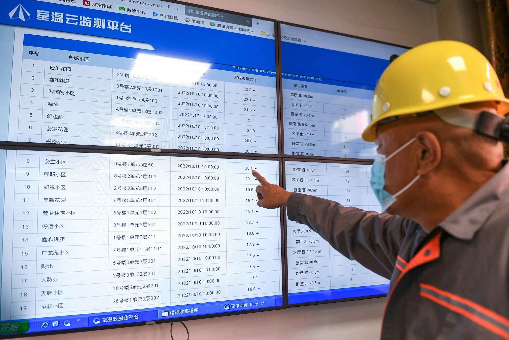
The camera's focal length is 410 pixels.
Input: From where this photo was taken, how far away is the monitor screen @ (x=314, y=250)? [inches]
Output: Maybe 64.0 inches.
